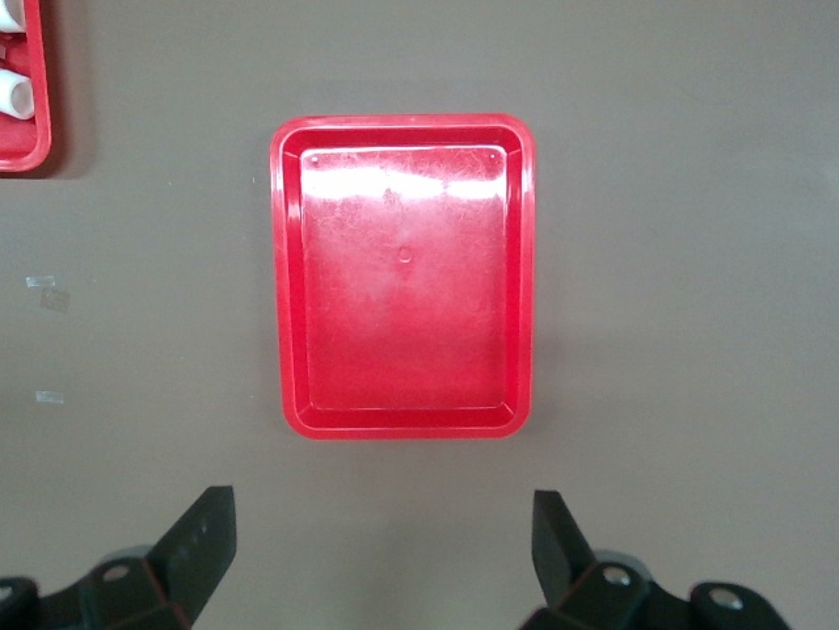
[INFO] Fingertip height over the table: 0.397 m.
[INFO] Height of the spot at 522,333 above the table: 0.022 m.
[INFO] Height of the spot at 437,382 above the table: 0.000 m.
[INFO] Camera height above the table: 0.550 m.
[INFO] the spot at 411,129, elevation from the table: 0.030 m.
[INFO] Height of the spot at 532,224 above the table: 0.025 m.
